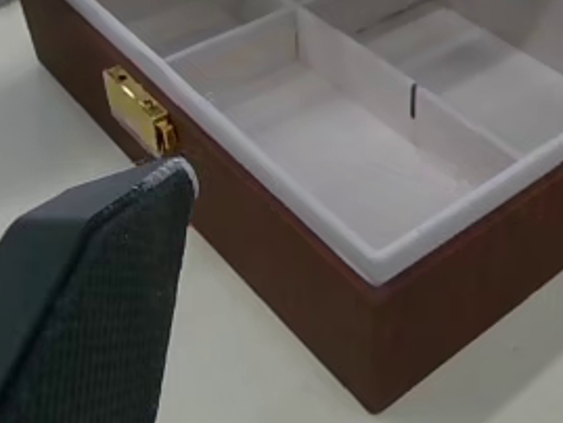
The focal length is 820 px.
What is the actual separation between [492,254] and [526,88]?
11.5cm

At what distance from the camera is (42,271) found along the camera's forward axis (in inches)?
2.88

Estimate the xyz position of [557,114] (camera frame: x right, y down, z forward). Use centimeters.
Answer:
(10.4, -3.6, 29.7)

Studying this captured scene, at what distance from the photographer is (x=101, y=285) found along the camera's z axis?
0.077 metres

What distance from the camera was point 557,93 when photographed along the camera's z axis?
30.7 centimetres

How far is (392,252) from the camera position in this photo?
0.196m

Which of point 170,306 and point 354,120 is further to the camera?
point 354,120

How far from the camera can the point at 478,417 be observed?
228mm

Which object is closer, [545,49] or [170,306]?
[170,306]

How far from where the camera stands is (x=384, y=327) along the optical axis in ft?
0.673

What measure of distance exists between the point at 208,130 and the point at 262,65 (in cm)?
9.2

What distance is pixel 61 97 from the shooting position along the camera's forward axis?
0.344m

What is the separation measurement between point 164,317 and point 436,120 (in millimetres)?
202

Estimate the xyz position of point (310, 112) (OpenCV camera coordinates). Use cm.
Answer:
(1.1, -3.8, 31.3)

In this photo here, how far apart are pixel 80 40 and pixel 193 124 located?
77mm

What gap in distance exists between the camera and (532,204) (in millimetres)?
217

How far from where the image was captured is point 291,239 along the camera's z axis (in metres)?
0.222

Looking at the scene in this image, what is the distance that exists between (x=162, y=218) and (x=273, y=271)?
15.3cm

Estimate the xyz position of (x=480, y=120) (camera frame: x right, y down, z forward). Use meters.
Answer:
(0.074, -0.034, 0.298)

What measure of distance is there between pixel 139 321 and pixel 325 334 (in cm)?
15.1
